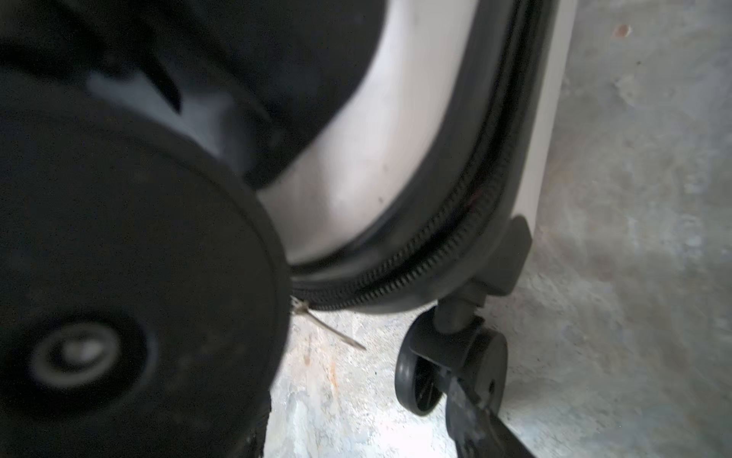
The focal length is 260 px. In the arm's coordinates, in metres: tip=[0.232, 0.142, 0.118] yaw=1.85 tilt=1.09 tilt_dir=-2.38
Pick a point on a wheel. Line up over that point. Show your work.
Wheel: pixel (415, 374)
Where the gripper would land: (419, 387)
Gap right in the picture ≈ 0.002 m
Gap up in the picture ≈ 0.006 m
Picture right, in the arm's axes = (cos(yaw), sin(yaw)) = (cos(1.85), sin(1.85)) = (-0.276, 0.961)
Picture up, in the arm's axes = (-sin(yaw), cos(yaw)) = (-0.961, -0.276)
Move = gap right * picture right + gap up * picture up = 0.002 * (-0.276, 0.961) + 0.006 * (-0.961, -0.276) = (-0.006, 0.000) m
New position = tip + move = (0.232, 0.142) + (-0.006, 0.000) = (0.226, 0.142) m
Length of the move = sqrt((-0.006)^2 + 0.000^2) = 0.006 m
Lined up before moving (within 0.02 m)? 0.006 < 0.02, so yes
